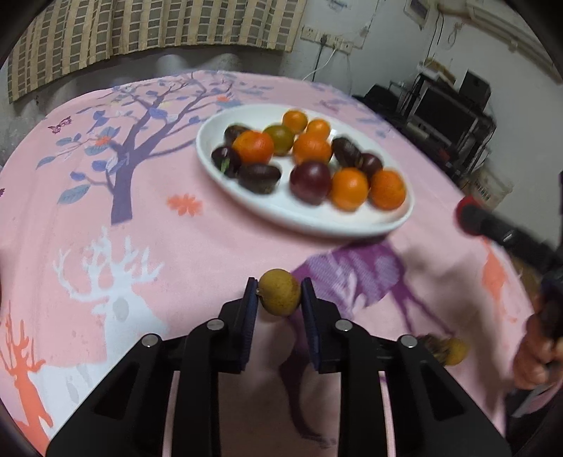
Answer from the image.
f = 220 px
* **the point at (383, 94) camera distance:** 37 inches
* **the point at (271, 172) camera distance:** 7 inches
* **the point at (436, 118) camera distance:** 40 inches
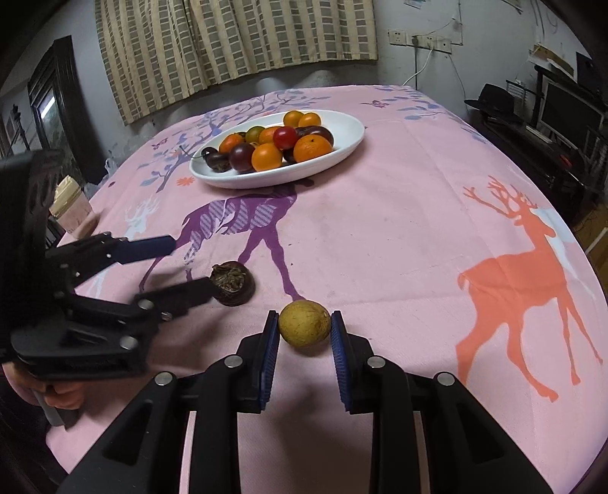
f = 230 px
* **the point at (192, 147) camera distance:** 17 inches
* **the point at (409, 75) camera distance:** 32 inches
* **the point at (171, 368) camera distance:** 5 inches
